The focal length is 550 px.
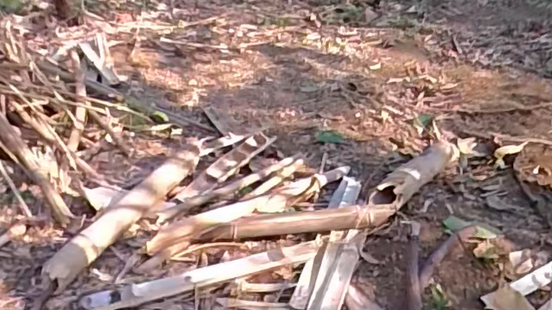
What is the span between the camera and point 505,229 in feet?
4.34

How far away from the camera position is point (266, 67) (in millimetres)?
2361

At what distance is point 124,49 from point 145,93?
433mm

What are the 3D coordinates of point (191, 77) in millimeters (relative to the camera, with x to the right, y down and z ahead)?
(-360, -331, 2319)

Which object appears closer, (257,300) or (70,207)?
(257,300)

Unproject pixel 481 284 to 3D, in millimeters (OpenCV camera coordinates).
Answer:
(422, 266, 1123)

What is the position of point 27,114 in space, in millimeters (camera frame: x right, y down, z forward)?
(-690, -112, 1519)

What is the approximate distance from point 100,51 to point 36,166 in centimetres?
98.3

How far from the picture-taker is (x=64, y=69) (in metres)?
1.85

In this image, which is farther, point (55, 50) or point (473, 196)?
point (55, 50)

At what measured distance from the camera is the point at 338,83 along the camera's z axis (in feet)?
7.33

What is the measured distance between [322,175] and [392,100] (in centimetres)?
81.2

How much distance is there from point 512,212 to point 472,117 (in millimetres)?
692

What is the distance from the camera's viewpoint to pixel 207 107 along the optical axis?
1.95 m

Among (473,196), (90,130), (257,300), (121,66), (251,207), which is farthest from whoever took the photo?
(121,66)

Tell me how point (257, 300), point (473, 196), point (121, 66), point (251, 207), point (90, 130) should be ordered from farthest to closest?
1. point (121, 66)
2. point (90, 130)
3. point (473, 196)
4. point (251, 207)
5. point (257, 300)

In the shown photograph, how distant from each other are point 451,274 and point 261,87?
47.09 inches

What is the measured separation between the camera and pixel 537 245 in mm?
1279

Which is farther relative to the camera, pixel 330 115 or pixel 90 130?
pixel 330 115

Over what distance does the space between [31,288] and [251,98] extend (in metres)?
1.18

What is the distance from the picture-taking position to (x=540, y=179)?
155.3 centimetres

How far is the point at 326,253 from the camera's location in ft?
3.76

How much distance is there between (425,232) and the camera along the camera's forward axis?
4.111 feet
